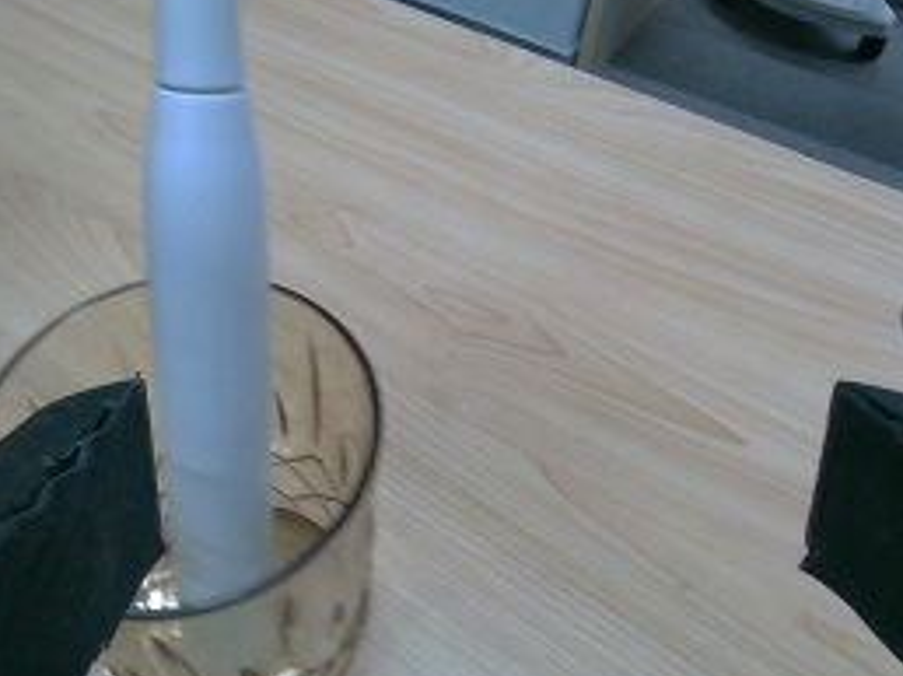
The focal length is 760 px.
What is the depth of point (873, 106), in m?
1.490
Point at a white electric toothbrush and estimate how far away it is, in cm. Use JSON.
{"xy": [204, 187], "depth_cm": 13.5}
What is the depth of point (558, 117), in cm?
38.7
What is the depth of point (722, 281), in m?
0.320
